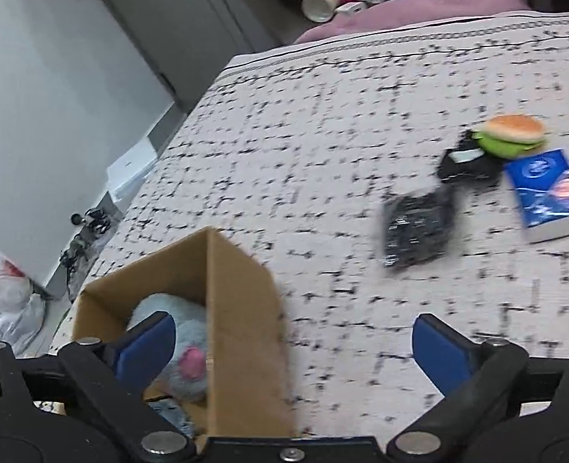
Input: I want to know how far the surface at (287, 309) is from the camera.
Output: around 35.2cm
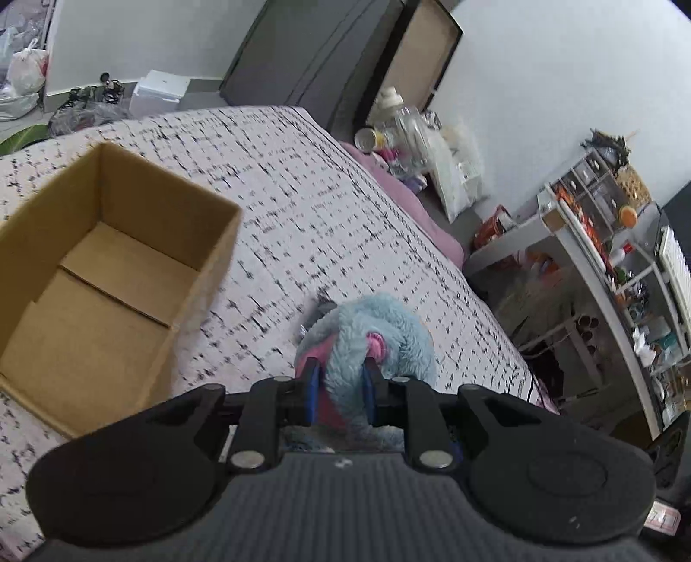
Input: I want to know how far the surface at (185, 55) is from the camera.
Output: around 100.1cm
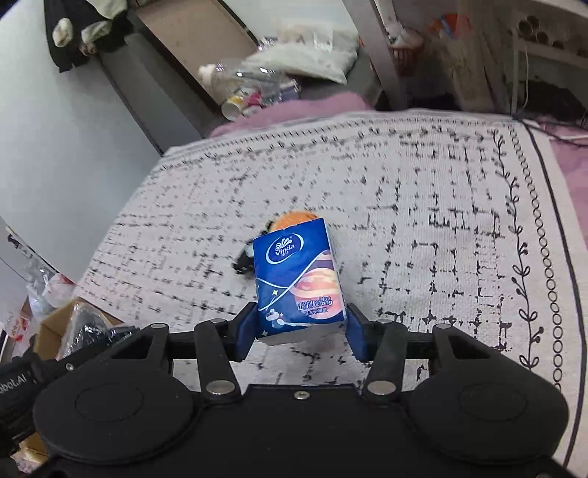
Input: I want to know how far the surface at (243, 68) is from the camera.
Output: around 59.8cm
